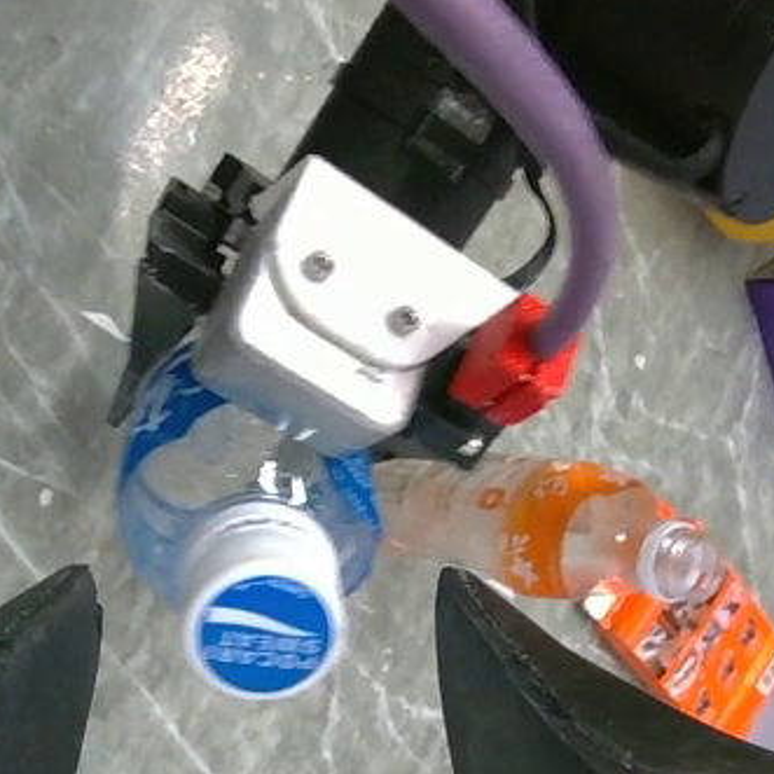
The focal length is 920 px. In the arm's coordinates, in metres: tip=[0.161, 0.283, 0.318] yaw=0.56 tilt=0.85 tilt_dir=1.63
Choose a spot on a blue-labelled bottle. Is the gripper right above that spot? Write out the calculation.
Blue-labelled bottle: at (256, 534)
Spot straight below the gripper: (221, 567)
Gap right in the picture ≈ 0.009 m
Gap up in the picture ≈ 0.005 m
Picture right, in the arm's axes = (cos(yaw), sin(yaw)) = (cos(0.56), sin(0.56)) = (0.847, 0.531)
Picture up, in the arm's axes = (-sin(yaw), cos(yaw)) = (-0.531, 0.847)
Move = gap right × picture right + gap up × picture up = 0.009 × (0.847, 0.531) + 0.005 × (-0.531, 0.847) = (0.005, 0.009) m
New position = tip + move = (0.161, 0.283) + (0.005, 0.009) = (0.166, 0.292) m
Distance to move = √(0.005² + 0.009²) = 0.010 m
Lined up (within 0.02 m)? 0.010 < 0.02, so yes
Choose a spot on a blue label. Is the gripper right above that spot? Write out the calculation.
Blue label: at (265, 632)
Spot straight below the gripper: (221, 567)
Gap right in the picture ≈ 0.007 m
Gap up in the picture ≈ -0.011 m
Picture right, in the arm's axes = (cos(yaw), sin(yaw)) = (cos(0.56), sin(0.56)) = (0.847, 0.531)
Picture up, in the arm's axes = (-sin(yaw), cos(yaw)) = (-0.531, 0.847)
Move = gap right × picture right + gap up × picture up = 0.007 × (0.847, 0.531) + (-0.011) × (-0.531, 0.847) = (0.012, -0.006) m
New position = tip + move = (0.161, 0.283) + (0.012, -0.006) = (0.173, 0.277) m
Distance to move = √(0.012² + (-0.006)²) = 0.013 m
Lined up (within 0.02 m)? 0.013 < 0.02, so yes
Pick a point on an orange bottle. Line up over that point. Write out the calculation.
Orange bottle: at (541, 527)
Spot straight below the gripper: (221, 567)
Gap right in the picture ≈ 0.190 m
Gap up in the picture ≈ -0.035 m (measured in the arm's xy plane; from this camera angle, the point appears above the landing spot)
Picture right, in the arm's axes = (cos(yaw), sin(yaw)) = (cos(0.56), sin(0.56)) = (0.847, 0.531)
Picture up, in the arm's axes = (-sin(yaw), cos(yaw)) = (-0.531, 0.847)
Move = gap right × picture right + gap up × picture up = 0.190 × (0.847, 0.531) + (-0.035) × (-0.531, 0.847) = (0.180, 0.071) m
New position = tip + move = (0.161, 0.283) + (0.180, 0.071) = (0.341, 0.354) m
Distance to move = √(0.180² + 0.071²) = 0.193 m
Already lined up (within 0.02 m)? 0.193 ≥ 0.02, so no
